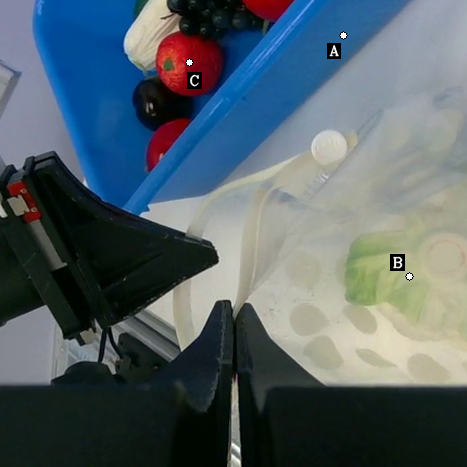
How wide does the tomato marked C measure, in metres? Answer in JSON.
{"value_m": 0.07}
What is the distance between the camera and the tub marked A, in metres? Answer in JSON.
{"value_m": 0.32}
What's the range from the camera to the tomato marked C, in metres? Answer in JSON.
{"value_m": 0.42}
